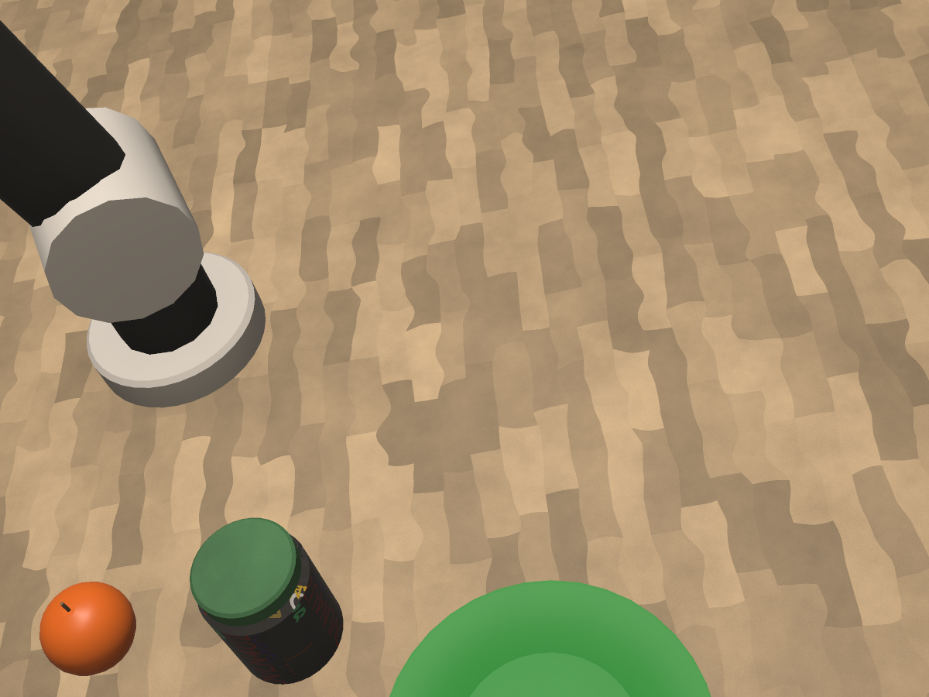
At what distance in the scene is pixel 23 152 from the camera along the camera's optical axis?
69.9 centimetres

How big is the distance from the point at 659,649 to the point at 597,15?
0.67 metres

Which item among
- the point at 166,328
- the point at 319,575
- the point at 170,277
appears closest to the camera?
the point at 319,575

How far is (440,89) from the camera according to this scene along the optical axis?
3.498ft

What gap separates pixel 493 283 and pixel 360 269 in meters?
0.12

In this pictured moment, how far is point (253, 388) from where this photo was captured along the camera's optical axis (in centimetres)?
87.5

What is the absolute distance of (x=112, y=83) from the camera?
1178mm

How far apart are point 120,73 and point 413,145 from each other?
14.94 inches

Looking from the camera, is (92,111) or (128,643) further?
(92,111)

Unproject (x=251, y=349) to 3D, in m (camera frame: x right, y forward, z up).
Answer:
(-0.173, 0.886, -0.001)

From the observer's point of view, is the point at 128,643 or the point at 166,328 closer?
the point at 128,643

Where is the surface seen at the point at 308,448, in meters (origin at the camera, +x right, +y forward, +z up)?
(-0.118, 0.829, -0.075)

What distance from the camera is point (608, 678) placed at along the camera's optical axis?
2.206 feet

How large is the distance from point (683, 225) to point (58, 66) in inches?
29.08

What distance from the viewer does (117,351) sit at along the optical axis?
0.88 meters

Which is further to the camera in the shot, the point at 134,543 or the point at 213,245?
the point at 213,245

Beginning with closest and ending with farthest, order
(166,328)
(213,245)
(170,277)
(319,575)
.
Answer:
(319,575)
(170,277)
(166,328)
(213,245)

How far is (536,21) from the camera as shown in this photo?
110.5cm

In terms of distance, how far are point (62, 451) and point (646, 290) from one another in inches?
18.90

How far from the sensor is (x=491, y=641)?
2.281 ft

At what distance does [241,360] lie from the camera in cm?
87.9

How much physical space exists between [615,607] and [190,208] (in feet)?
1.87

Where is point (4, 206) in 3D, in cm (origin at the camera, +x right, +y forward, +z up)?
(-45.4, 108.1, 14.0)
